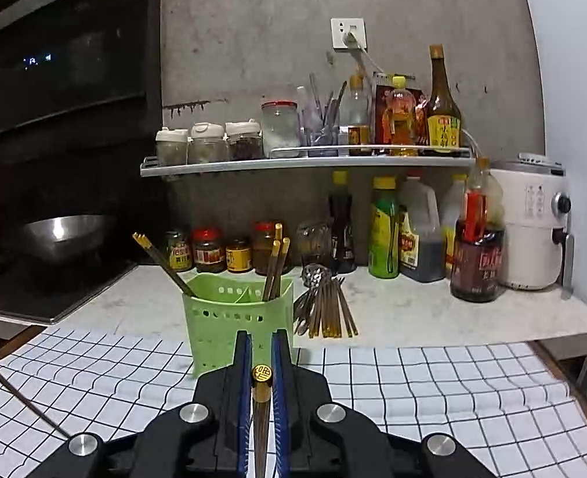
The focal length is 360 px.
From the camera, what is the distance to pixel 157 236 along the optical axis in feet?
3.16

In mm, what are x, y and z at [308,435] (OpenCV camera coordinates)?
(4, 45, 73)

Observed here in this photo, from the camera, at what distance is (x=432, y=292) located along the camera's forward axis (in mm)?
753

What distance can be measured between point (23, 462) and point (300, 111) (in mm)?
829

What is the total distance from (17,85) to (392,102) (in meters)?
1.14

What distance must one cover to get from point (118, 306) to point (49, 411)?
1.230ft

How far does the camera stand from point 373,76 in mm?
783

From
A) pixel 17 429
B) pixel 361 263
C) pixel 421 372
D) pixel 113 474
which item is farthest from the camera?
pixel 361 263

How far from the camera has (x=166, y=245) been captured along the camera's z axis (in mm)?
967

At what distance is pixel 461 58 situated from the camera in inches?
31.08

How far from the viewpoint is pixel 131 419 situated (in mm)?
367

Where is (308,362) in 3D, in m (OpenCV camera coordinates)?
(0.025, 0.182, 0.507)

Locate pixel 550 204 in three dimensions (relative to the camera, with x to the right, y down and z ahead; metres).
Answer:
(0.568, -0.081, 0.637)

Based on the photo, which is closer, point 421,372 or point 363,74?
point 421,372

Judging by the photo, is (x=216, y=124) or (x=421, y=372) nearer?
(x=421, y=372)

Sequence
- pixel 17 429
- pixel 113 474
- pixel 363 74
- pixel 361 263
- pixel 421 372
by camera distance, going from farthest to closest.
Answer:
pixel 361 263 > pixel 363 74 > pixel 421 372 > pixel 17 429 > pixel 113 474

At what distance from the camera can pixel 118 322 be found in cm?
63.8

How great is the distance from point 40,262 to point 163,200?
0.38m

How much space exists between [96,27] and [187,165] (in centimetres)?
53.2

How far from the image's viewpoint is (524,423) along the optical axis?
325mm

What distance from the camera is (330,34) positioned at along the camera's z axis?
2.663ft

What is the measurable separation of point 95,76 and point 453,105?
0.93 m

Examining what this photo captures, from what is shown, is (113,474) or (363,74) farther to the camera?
(363,74)
